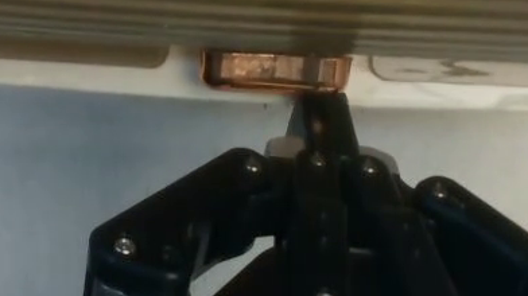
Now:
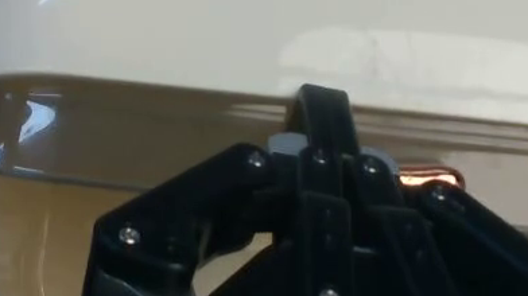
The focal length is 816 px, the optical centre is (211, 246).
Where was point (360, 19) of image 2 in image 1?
out of view
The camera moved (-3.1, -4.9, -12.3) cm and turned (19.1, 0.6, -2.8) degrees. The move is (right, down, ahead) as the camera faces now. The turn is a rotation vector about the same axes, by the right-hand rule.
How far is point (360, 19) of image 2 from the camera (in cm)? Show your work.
Same point in image 1: out of view, so can't triangulate
Depth: about 24.8 cm
